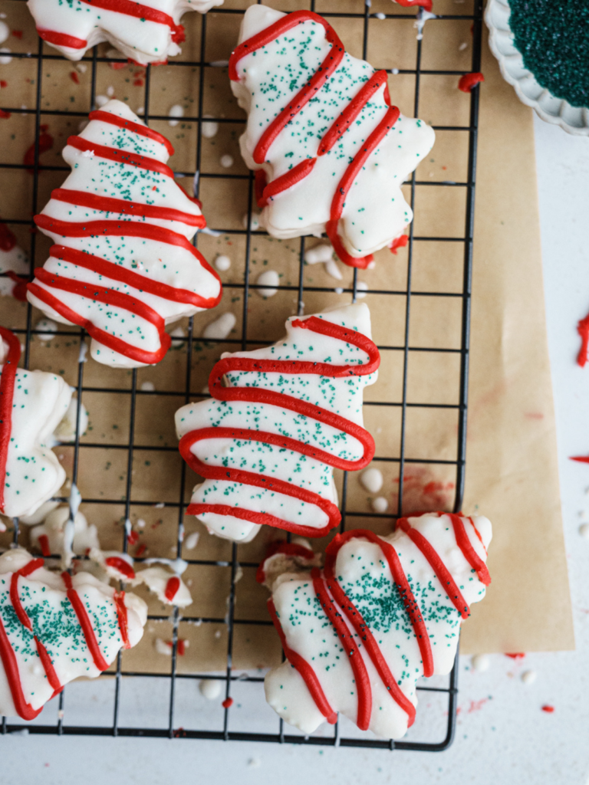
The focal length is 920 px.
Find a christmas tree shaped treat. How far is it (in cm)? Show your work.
Position in the image: (123, 241)
Edge pixels: (110, 100), (132, 366)
Size in pixels = √((132 − 110)² + (366 − 100)²) = 267 px
Actual size ≈ 9.0 cm
Depth = focal length × actual size / size in pixels = 920 × 9.0 / 267 = 31.0 cm
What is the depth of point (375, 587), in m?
0.31
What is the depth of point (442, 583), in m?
0.31
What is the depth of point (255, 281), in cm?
33.6
